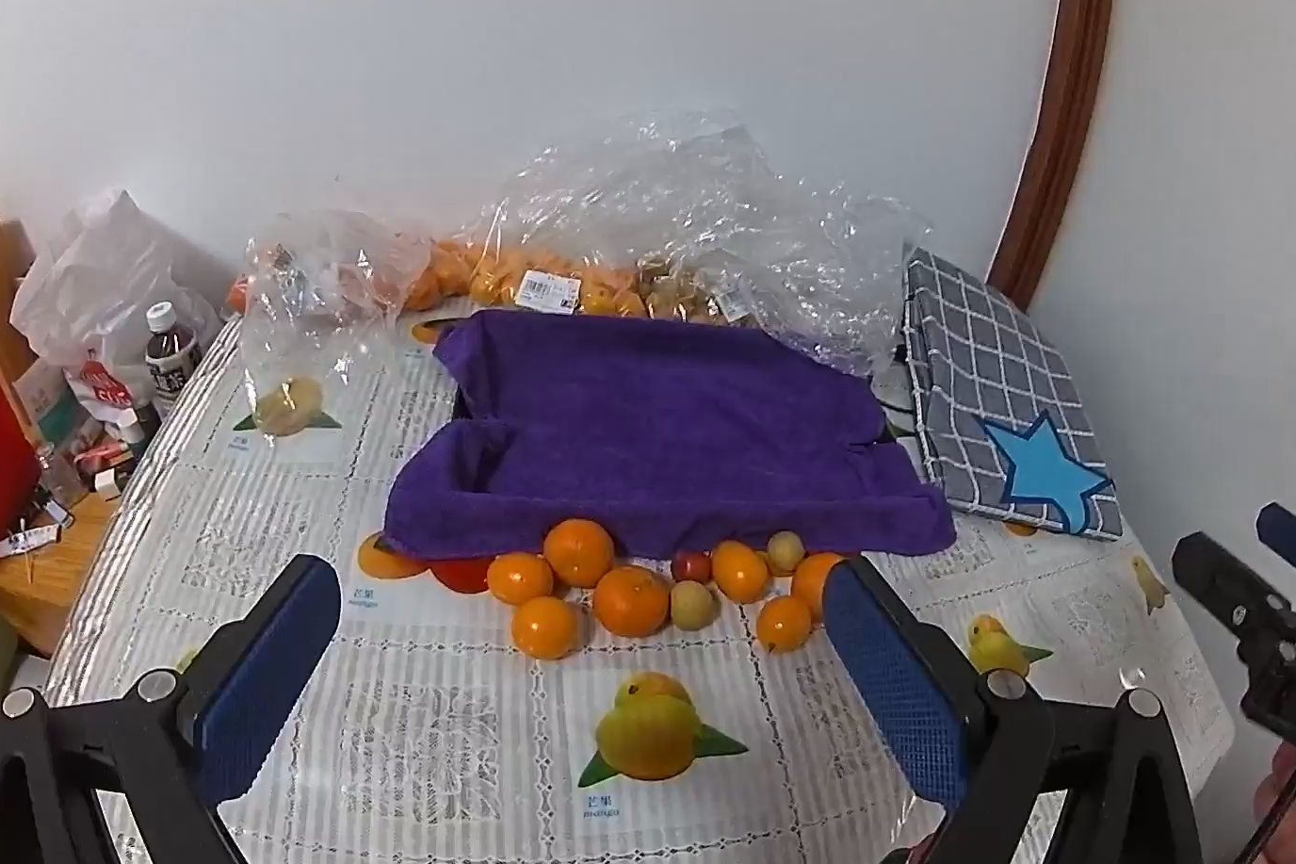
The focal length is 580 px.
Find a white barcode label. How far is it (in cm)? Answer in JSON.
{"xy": [542, 291], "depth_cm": 54.1}
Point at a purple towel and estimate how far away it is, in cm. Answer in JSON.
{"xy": [684, 436], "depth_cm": 43.2}
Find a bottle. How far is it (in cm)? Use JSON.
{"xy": [170, 355], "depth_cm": 45.4}
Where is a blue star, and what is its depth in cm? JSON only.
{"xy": [1040, 470], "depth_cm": 40.5}
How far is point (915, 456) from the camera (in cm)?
44.2
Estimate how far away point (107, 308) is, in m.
0.440
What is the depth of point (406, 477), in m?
0.338
